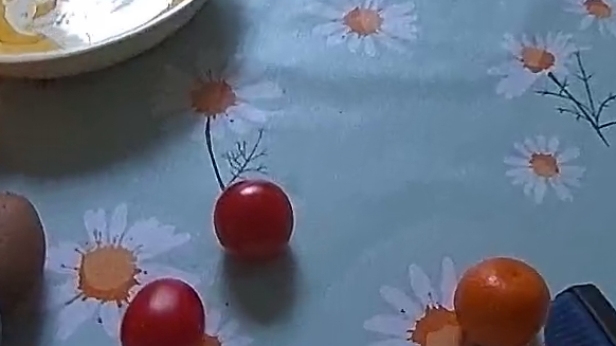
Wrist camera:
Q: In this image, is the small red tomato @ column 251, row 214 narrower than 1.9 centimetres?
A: nope
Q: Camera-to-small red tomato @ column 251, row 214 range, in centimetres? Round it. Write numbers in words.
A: twenty-four centimetres
